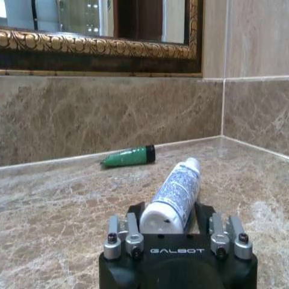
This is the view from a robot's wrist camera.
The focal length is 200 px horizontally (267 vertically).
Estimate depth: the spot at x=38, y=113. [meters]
0.387 m
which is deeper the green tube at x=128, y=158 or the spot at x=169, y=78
The spot at x=169, y=78
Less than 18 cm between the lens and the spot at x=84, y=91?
No
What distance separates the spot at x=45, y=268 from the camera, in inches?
6.6 in
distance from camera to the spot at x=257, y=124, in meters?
0.438 m
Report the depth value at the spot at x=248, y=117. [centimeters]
46.2 cm
